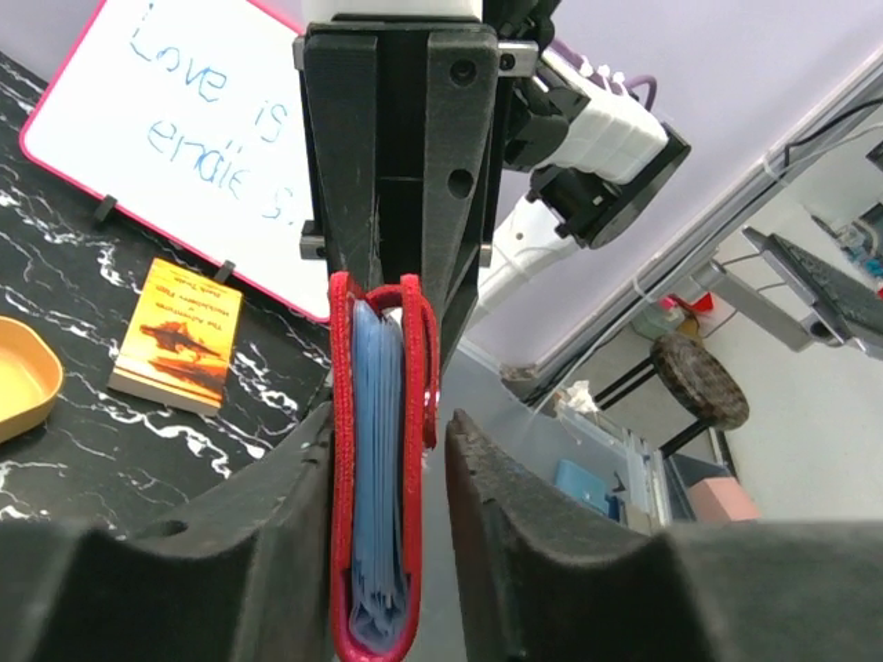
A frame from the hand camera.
Input: Listing them right to left as the camera sees them, which should I name first, the orange-brown book or the wallet? Answer in JSON.
Output: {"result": "the wallet"}
Input: If only the left half of the picture were kept, would the orange-brown book be cropped out? Answer in JSON.
Output: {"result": "no"}
